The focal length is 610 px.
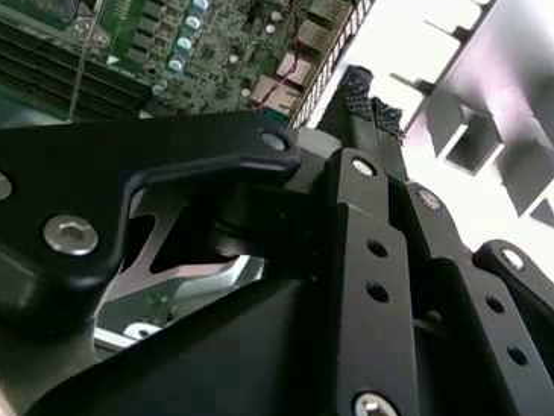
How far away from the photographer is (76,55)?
0.35 m

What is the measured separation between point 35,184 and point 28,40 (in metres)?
0.31

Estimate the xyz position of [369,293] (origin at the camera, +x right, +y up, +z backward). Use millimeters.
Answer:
(13, -12, -86)

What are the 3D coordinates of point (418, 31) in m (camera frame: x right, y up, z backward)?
(0.084, 0.106, -0.350)

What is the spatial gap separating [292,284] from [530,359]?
0.04 meters

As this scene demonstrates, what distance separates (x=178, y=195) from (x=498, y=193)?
1.168 feet

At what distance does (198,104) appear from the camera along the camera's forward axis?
1.212 feet

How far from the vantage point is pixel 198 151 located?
0.332 feet

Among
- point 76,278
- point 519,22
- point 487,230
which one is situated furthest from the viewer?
point 487,230

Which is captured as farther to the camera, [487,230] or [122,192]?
[487,230]

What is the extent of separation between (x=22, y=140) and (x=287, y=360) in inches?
1.88

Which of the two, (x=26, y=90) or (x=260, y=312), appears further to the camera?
(x=26, y=90)

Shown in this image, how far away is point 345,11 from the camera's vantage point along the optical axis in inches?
12.09

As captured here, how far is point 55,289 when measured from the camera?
70 millimetres

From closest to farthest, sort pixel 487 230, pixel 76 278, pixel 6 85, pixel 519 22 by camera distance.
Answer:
pixel 76 278 < pixel 519 22 < pixel 6 85 < pixel 487 230

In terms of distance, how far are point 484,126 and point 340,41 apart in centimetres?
13.1

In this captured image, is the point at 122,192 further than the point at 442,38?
No

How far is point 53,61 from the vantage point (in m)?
0.36

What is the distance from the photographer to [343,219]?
96 millimetres

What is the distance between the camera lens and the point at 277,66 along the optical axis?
0.32 metres

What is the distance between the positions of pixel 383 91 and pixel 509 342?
0.31 metres

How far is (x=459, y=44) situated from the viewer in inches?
13.89

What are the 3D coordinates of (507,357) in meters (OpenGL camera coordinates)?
(0.032, -0.020, -0.082)
